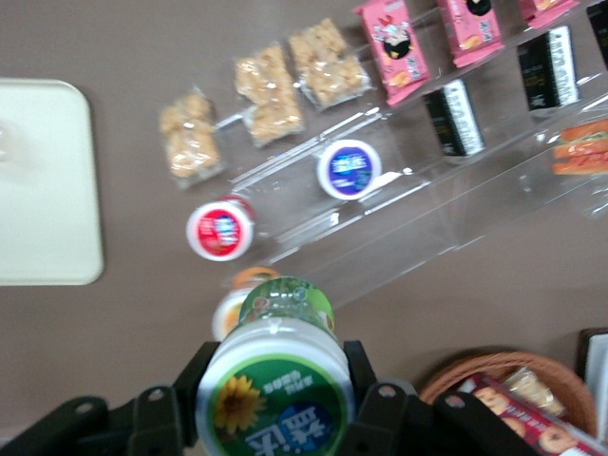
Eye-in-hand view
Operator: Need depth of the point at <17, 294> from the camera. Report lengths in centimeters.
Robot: 50.5 cm
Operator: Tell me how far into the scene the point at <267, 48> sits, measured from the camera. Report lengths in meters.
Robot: 0.443 m
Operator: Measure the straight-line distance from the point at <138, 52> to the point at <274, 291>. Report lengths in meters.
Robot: 0.431 m
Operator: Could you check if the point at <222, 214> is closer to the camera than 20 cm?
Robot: no
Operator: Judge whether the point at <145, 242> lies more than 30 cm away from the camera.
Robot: yes
